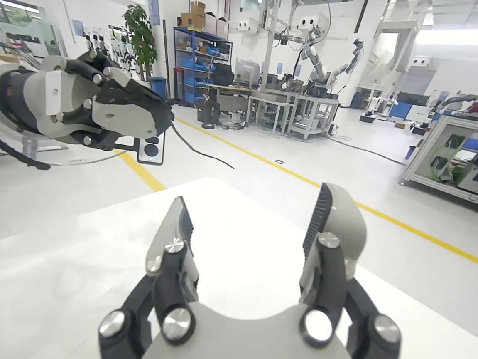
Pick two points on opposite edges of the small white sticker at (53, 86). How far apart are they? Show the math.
Real span ≈ 3.9 cm
Edge pixels: (53, 70), (53, 115)
Apparent span = 115 − 70 = 45 px
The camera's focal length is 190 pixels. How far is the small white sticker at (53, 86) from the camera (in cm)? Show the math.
Depth = focal length × real span ÷ apparent span = 190 × 3.9 ÷ 45 = 16.5 cm
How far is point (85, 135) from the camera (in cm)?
17.3
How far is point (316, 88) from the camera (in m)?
3.581
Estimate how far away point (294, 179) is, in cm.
233.0
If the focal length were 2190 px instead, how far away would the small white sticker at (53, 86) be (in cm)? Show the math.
Depth = focal length × real span ÷ apparent span = 2190 × 3.9 ÷ 45 = 189.8 cm
